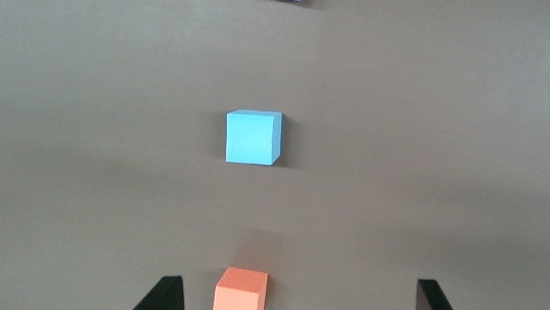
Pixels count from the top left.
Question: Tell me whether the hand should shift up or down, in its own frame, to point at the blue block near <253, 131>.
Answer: You'd move up.

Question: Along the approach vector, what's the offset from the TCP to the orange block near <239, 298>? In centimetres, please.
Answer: 35.1 cm along the approach axis.

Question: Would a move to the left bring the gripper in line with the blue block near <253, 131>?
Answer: yes

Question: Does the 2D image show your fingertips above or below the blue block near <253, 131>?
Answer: In the 2D image, the fingertips are below the blue block near <253, 131>.

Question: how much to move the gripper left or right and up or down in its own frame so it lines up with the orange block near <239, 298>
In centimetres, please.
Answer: You'd move 10.8 cm left and 19.1 cm down.

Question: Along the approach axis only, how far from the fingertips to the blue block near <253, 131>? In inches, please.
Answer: Looks like 12.9 in.

